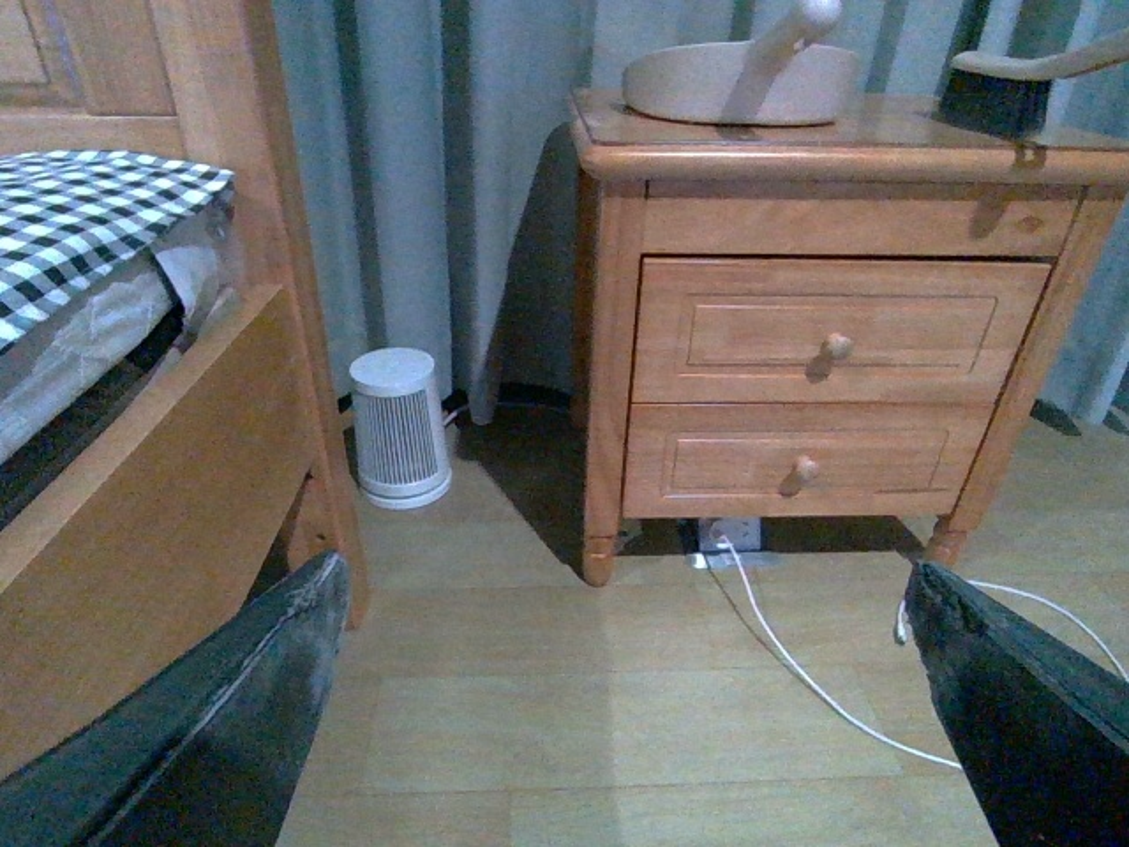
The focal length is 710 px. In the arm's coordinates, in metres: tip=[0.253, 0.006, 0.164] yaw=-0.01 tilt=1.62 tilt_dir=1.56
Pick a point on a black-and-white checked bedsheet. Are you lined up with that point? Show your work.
Black-and-white checked bedsheet: at (80, 210)
Going straight down, the gripper lands: below the image
Error right in the image ~ -0.275 m
Error up in the image ~ 0.320 m
Image right, in the arm's axes = (cos(yaw), sin(yaw)) = (cos(-0.01), sin(-0.01)) = (1.000, -0.010)
Image up, in the arm's axes = (-sin(yaw), cos(yaw)) = (0.010, 1.000)
Move = error right * image right + error up * image up = -0.275 * (1.000, -0.010) + 0.320 * (0.010, 1.000) = (-0.272, 0.323) m
New position = tip + move = (0.253, 0.006) + (-0.272, 0.323) = (-0.019, 0.329) m
Distance to move = sqrt((-0.272)**2 + 0.323**2) = 0.422 m
Lined up (within 0.02 m)? 0.422 >= 0.02, so no
